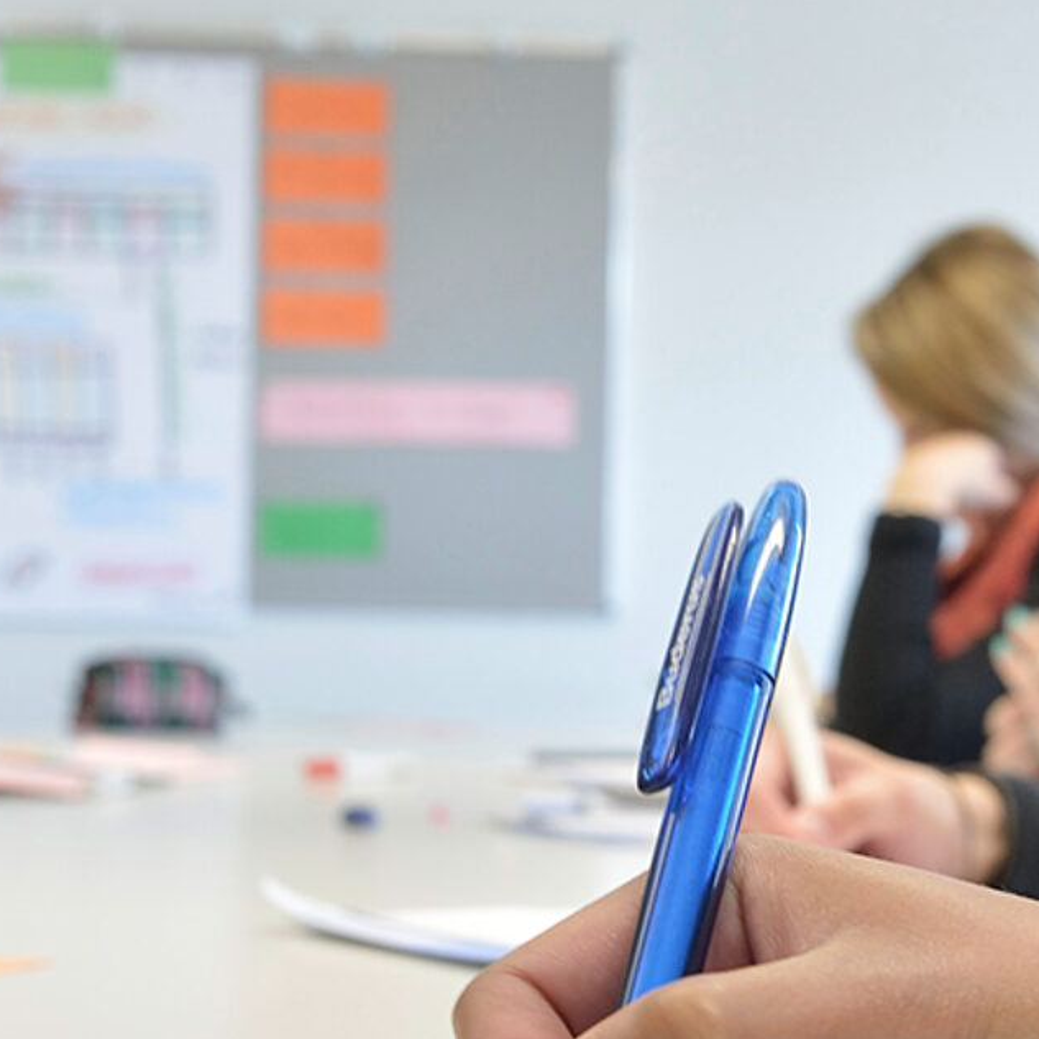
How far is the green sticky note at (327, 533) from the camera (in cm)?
370.7
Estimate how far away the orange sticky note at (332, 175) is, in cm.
369.3
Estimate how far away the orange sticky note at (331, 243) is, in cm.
369.1
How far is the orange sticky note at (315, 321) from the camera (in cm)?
369.5
